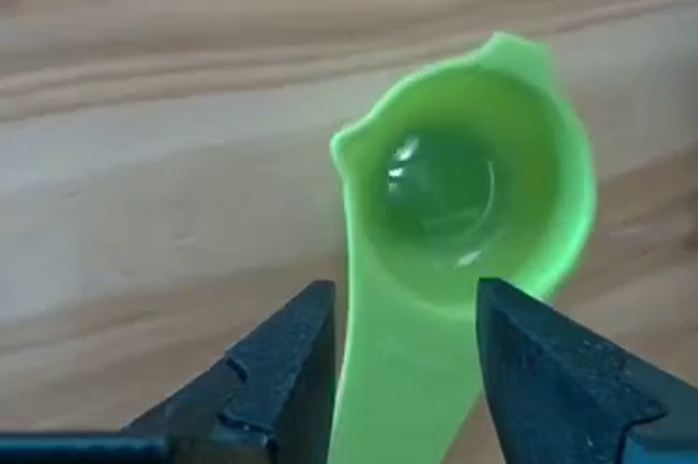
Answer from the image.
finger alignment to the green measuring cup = Right by 1.9 centimetres and up by 0.7 centimetres.
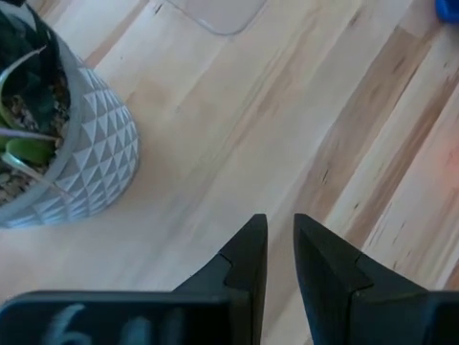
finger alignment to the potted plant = Left by 12.3 centimetres and up by 2.0 centimetres.
